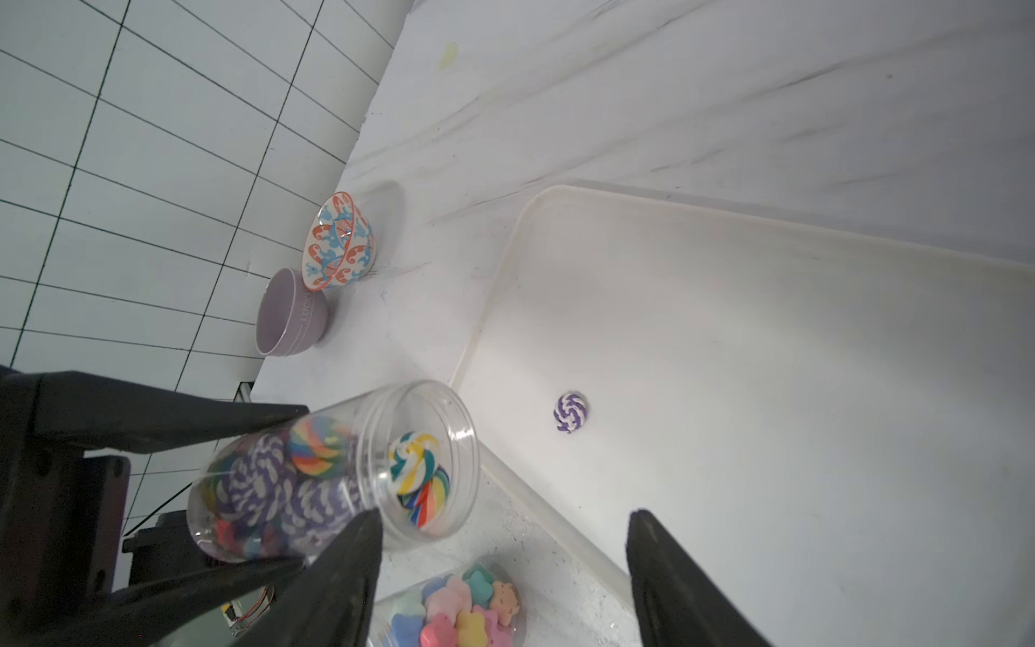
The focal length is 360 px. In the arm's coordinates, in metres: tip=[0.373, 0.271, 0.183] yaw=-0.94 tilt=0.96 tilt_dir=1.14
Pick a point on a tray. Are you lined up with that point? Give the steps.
Tray: at (785, 336)
Where the gripper would land, going straight down: (653, 490)
Error right in the image: about 0.080 m
Error up in the image: about 0.077 m
Image right, in the arm's axes = (cos(yaw), sin(yaw)) = (cos(-0.94), sin(-0.94)) = (0.590, -0.808)
Image up, in the arm's axes = (-sin(yaw), cos(yaw)) = (0.808, 0.590)
Move = error right * image right + error up * image up = 0.080 * (0.590, -0.808) + 0.077 * (0.808, 0.590) = (0.109, -0.019) m
New position = tip + move = (0.373, 0.271) + (0.109, -0.019) = (0.482, 0.252) m
Distance to move = sqrt(0.109^2 + (-0.019)^2) = 0.111 m
Lined up (within 0.02 m)? 0.111 >= 0.02, so no
